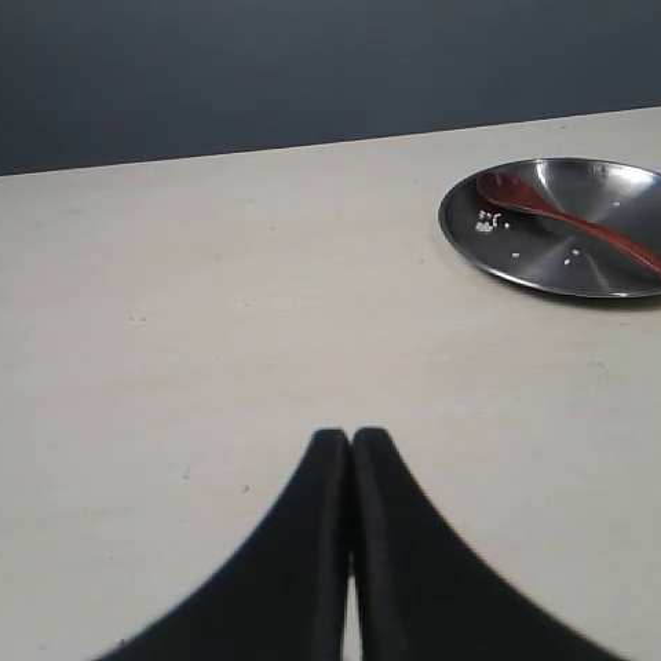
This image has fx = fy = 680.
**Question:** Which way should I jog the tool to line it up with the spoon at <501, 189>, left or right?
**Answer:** right

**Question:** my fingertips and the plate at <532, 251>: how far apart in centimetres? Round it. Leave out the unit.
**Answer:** 38

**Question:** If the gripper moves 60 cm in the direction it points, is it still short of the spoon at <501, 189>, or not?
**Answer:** Nope.

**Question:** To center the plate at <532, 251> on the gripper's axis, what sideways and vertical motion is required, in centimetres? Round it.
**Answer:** right by 13, then down by 6

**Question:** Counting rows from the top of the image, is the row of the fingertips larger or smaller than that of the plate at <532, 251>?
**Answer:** Larger.

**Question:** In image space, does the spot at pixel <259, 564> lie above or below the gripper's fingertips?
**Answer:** Below.

